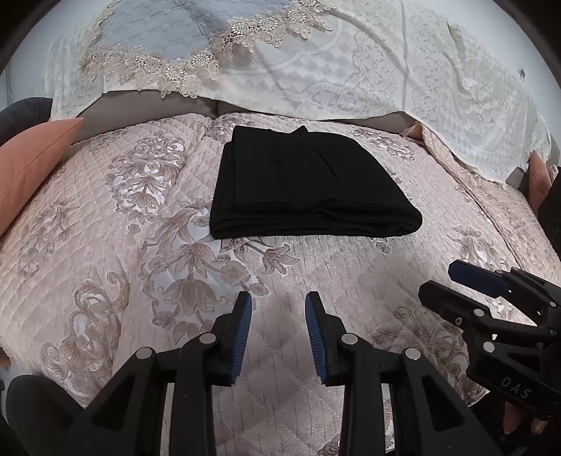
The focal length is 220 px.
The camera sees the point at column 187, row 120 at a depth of 43.1 centimetres.
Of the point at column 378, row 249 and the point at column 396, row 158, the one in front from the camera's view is the point at column 378, row 249.
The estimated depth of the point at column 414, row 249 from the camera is 20.2 centimetres.
